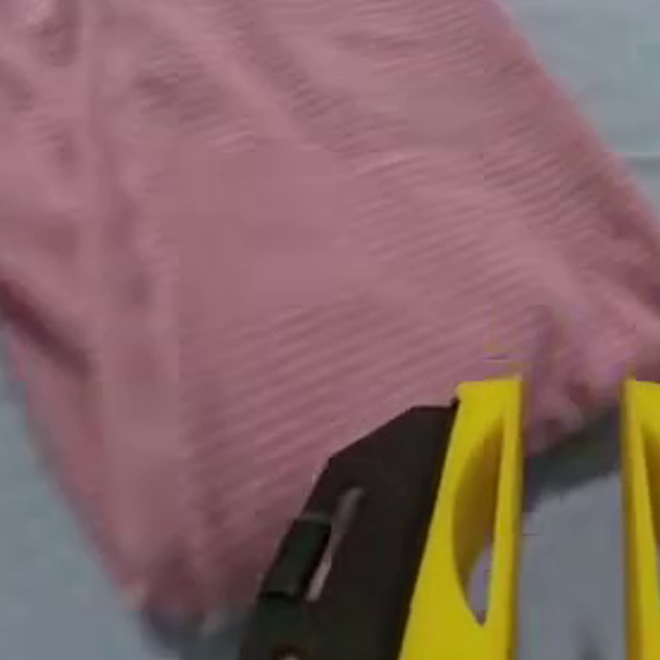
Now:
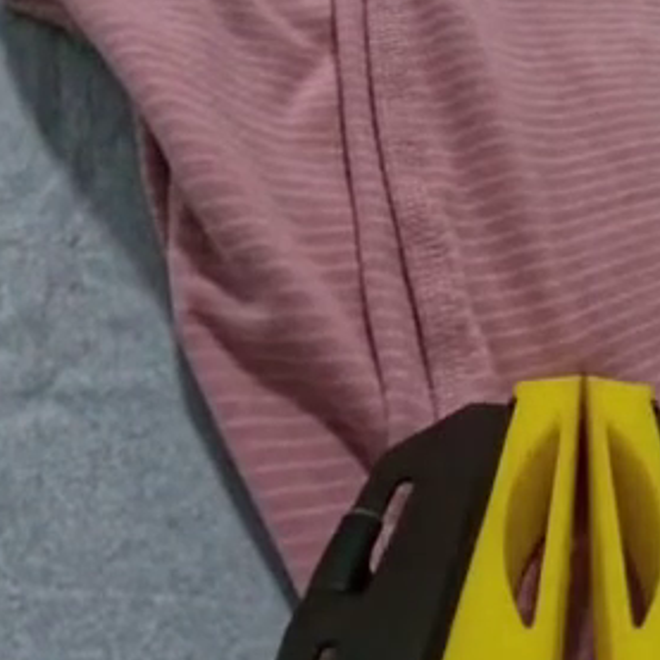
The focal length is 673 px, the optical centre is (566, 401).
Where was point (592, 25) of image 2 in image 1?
[312, 44]
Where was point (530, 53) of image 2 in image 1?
[252, 81]
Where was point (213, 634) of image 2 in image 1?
[33, 561]
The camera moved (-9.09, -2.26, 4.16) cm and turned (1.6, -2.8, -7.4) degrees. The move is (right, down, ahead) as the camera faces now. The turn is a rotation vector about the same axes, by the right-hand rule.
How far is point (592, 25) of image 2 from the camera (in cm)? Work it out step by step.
Same point in image 1: (312, 44)
Lens distortion: too large to triangulate
Estimated depth ≈ 23.7 cm
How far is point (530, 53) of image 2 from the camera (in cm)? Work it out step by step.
Same point in image 1: (252, 81)
Lens distortion: too large to triangulate
Estimated depth ≈ 22.0 cm
